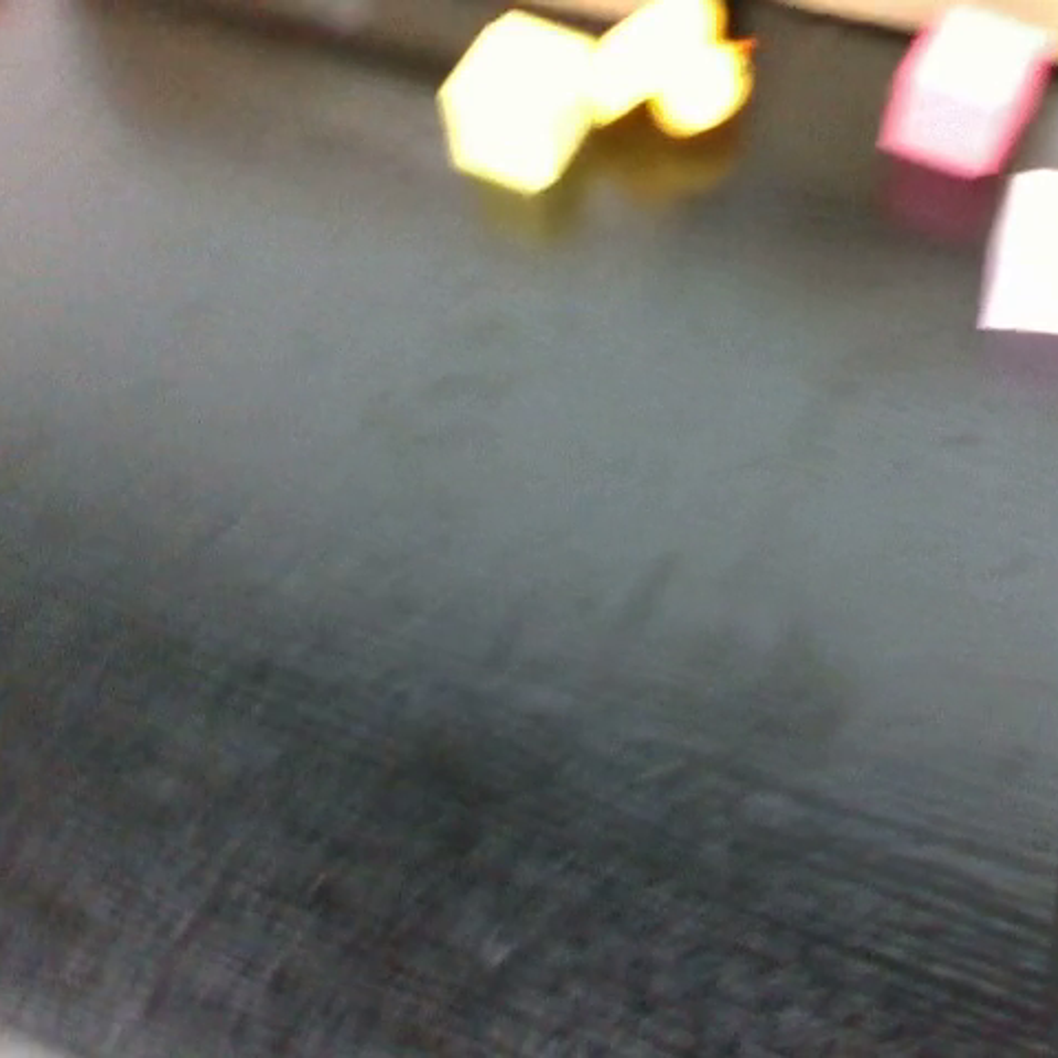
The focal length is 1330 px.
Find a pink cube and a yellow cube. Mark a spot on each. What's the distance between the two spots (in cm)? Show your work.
Pink cube: pixel (968, 82), depth: about 47.0 cm
Yellow cube: pixel (512, 104), depth: about 47.4 cm
Gap in the image plane: about 16.0 cm
Depth gap = 47.4 - 47.0 = 0.4 cm
Total distance = sqrt(gap in the image plane^2 + depth gap^2) = sqrt(16.0^2 + 0.4^2) = 16.0 cm
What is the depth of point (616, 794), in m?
0.395
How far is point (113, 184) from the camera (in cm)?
49.6
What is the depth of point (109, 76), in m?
0.516
